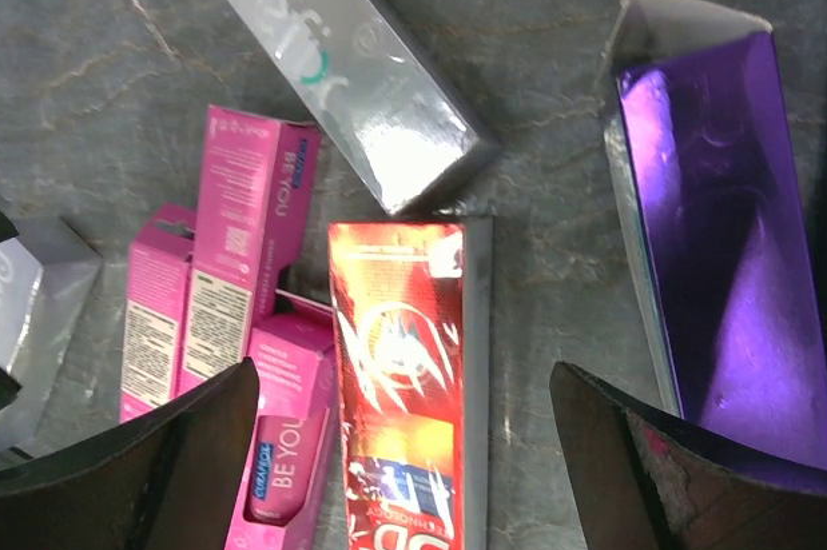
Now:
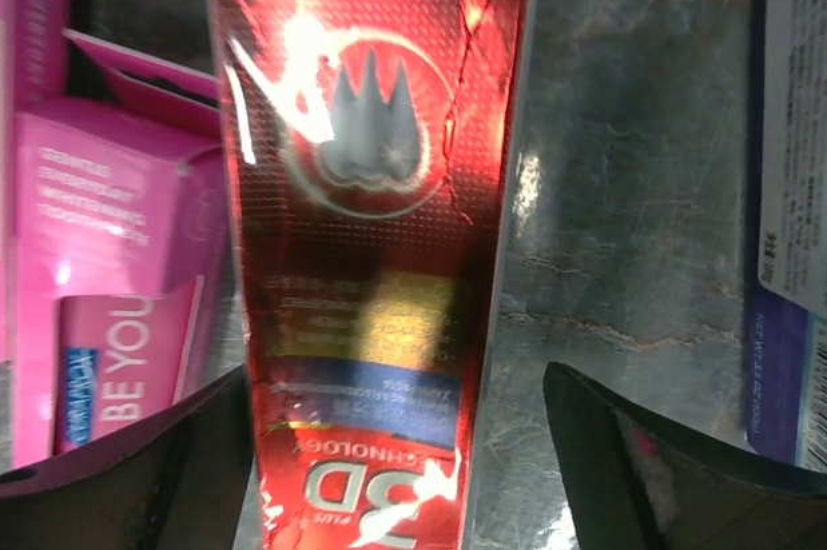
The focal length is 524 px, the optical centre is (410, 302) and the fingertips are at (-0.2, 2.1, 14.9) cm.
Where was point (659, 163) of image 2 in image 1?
[592, 352]
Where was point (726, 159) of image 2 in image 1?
[636, 351]
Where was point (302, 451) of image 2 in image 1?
[372, 516]
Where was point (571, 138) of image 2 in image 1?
[535, 336]
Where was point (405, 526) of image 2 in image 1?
out of view
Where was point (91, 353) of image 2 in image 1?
[270, 446]
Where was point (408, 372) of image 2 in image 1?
[425, 471]
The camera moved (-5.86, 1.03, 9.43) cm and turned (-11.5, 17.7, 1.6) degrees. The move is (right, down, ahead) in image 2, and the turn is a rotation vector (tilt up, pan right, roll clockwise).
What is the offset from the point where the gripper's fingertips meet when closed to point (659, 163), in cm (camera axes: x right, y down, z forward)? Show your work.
In image 1: (592, 352)
Lens distortion: small
With the camera's turn undone = (592, 352) rotated by (11.5, -17.7, -1.6) degrees = (423, 243)
Parallax in x = 423 - 659 = -236 px
Pixels from centre = 423 - 410 = 13 px
Depth = (focal length * move right - pixels from centre * move ahead) / parallax = (524 * (-5.86) - 13 * 9.43) / (-236) = (-3070.64 - 122.59) / (-236) = -3193.23 / (-236) = 13.5 cm
Right of the camera = (x - centre x) * depth / focal length = (659 - 410) * 13.5 / 524 = 6.4 cm
Down from the camera = (y - centre y) * depth / focal length = (163 - 302) * 13.5 / 524 = -3.6 cm
Offset = (right, down, depth) - fingertips = (6.4, -3.6, 13.5) - (-0.2, 2.1, 14.9) = (6.6, -5.7, -1.4) cm
Would the fingertips close on that exact spot? no
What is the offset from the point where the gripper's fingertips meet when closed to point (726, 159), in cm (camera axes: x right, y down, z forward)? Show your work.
In image 1: (636, 351)
Lens distortion: small
With the camera's turn undone = (636, 351) rotated by (11.5, -17.7, -1.6) degrees = (461, 241)
Parallax in x = 461 - 726 = -265 px
Pixels from centre = 461 - 410 = 51 px
Depth = (focal length * move right - pixels from centre * move ahead) / parallax = (524 * (-5.86) - 51 * 9.43) / (-265) = (-3070.64 - 480.93) / (-265) = -3551.57 / (-265) = 13.4 cm
Right of the camera = (x - centre x) * depth / focal length = (726 - 410) * 13.4 / 524 = 8.1 cm
Down from the camera = (y - centre y) * depth / focal length = (159 - 302) * 13.4 / 524 = -3.7 cm
Offset = (right, down, depth) - fingertips = (8.1, -3.7, 13.4) - (-0.2, 2.1, 14.9) = (8.3, -5.8, -1.5) cm
Would the fingertips close on that exact spot? no
